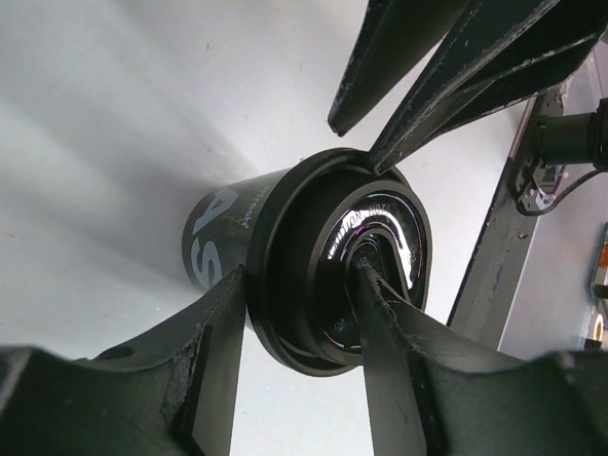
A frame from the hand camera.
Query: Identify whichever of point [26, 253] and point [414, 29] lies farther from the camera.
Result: Point [26, 253]
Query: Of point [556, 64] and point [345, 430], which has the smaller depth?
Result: Point [556, 64]
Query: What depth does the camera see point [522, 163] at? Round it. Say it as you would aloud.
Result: Forty-nine centimetres
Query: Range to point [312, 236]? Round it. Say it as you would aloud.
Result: Thirteen centimetres
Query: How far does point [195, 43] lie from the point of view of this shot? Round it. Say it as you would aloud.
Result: Twenty-two centimetres
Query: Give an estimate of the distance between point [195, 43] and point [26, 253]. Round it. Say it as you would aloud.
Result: Thirteen centimetres
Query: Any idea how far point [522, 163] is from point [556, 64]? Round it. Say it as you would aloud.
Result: Forty centimetres
